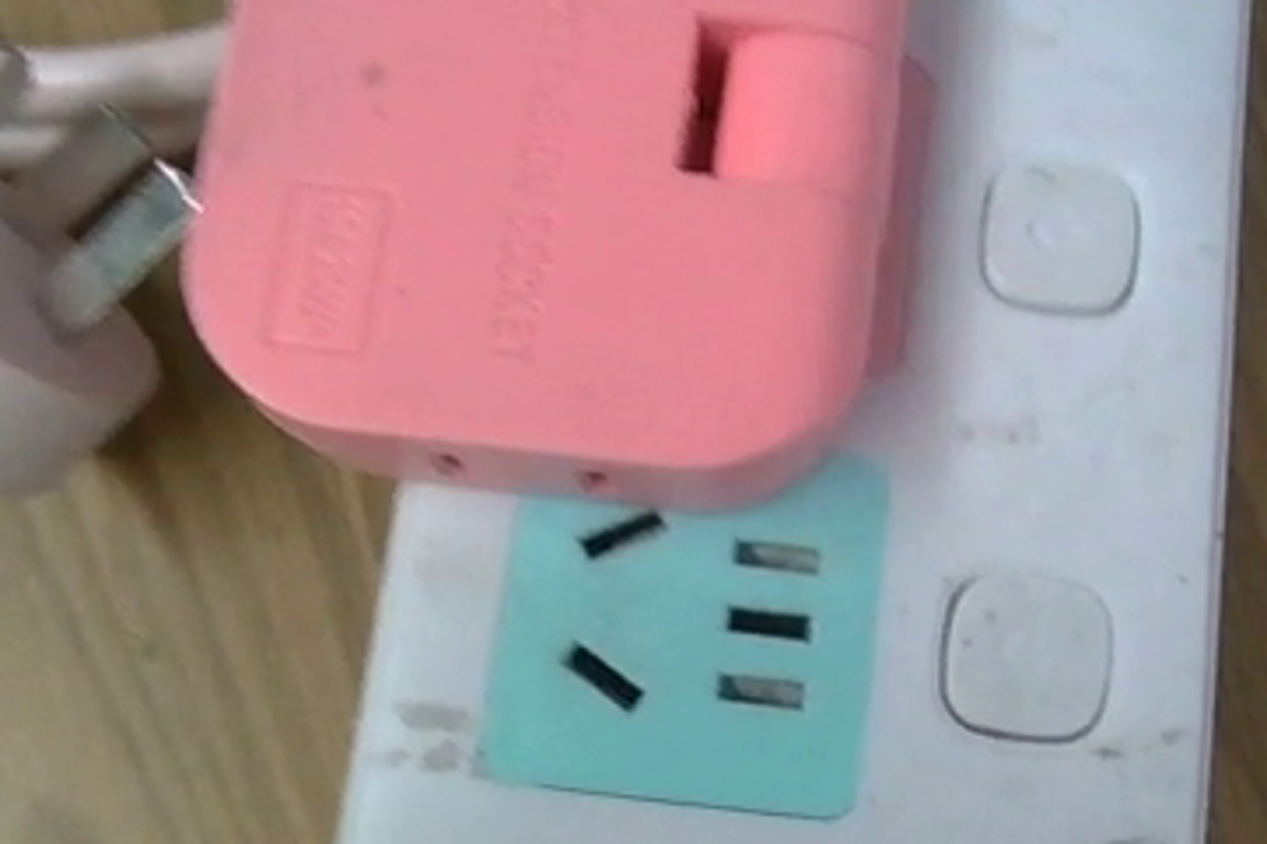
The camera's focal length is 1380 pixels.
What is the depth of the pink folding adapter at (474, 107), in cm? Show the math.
Actual size: about 5.7 cm
Edges: (221, 79), (896, 156)
Apparent size = sqrt((896 - 221)^2 + (156 - 79)^2) = 679 px
Distance = focal length * actual size / apparent size = 1380 * 5.7 / 679 = 11.6 cm
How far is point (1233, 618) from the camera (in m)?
0.16
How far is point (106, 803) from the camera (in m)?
0.15
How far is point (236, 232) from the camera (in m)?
0.11
